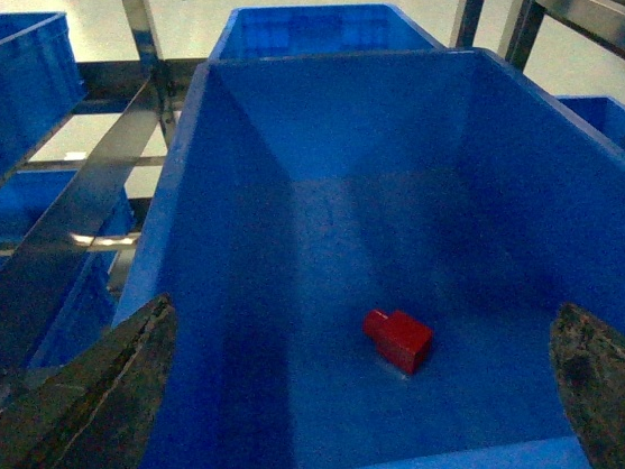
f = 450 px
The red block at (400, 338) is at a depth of 37.5 cm.
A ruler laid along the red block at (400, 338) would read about 6.0 cm.
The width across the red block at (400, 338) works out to 4.3 cm.
